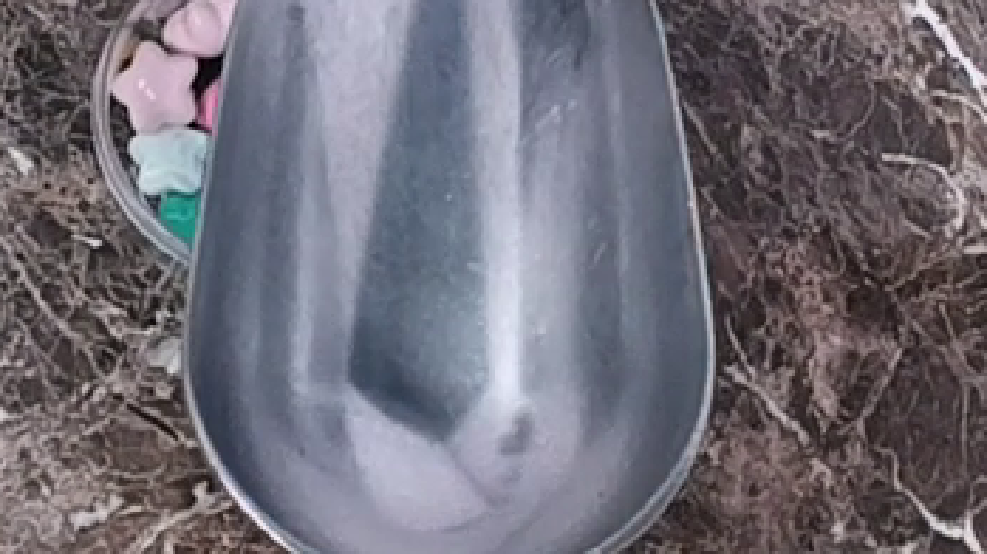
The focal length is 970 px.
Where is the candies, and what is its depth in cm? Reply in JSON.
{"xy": [159, 83], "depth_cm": 24.6}
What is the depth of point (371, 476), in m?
0.10
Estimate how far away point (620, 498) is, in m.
0.10
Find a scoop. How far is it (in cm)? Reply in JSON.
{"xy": [453, 213], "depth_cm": 12.8}
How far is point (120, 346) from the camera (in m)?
0.26
